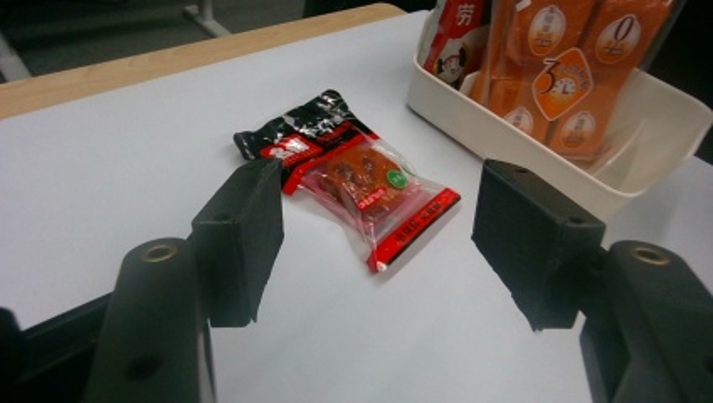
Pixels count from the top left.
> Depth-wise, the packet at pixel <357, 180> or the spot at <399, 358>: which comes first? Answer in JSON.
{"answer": "spot at <399, 358>"}
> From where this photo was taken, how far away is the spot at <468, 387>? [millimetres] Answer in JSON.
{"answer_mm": 207}
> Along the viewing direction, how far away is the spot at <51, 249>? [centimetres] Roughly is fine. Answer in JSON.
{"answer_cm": 21}
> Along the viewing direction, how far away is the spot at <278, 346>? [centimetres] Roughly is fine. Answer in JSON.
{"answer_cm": 20}
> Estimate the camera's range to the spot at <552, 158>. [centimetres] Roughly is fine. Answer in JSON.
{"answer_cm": 29}
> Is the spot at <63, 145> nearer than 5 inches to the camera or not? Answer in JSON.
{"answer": false}
